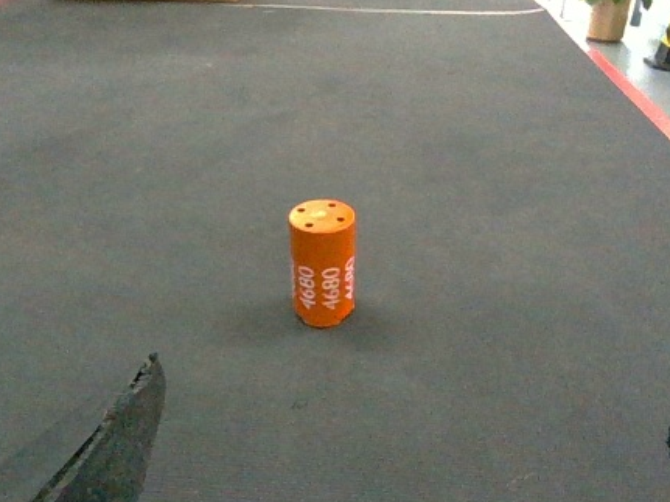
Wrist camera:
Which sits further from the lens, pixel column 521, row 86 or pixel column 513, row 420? The more distant is pixel column 521, row 86.
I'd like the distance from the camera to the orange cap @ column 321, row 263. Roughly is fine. I'd estimate 42 cm.
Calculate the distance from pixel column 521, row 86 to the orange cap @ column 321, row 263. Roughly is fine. Roughly 67 cm.
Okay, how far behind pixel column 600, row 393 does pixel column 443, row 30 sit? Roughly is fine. About 86 cm further away.
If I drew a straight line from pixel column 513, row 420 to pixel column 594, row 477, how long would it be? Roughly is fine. 5 cm or so.
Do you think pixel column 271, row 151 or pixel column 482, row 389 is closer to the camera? It looks like pixel column 482, row 389 is nearer.
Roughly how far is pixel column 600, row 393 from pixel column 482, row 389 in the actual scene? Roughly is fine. About 8 cm apart.
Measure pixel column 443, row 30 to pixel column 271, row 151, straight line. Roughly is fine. The distance is about 70 cm.
